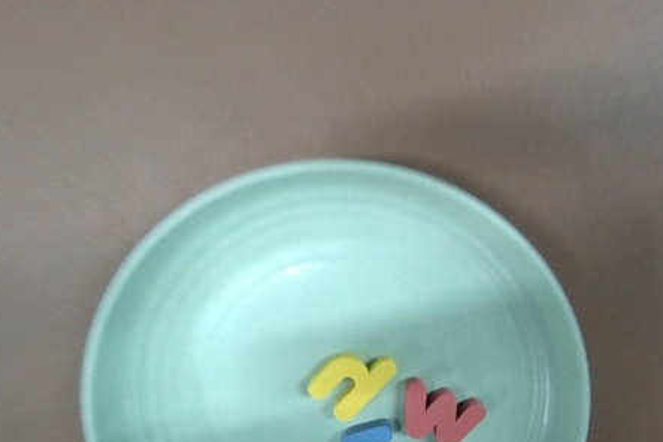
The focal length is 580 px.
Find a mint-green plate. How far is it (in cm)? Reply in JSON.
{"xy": [299, 265], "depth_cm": 23.9}
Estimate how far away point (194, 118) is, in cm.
23.0
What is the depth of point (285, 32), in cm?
22.5
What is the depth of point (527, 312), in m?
0.237
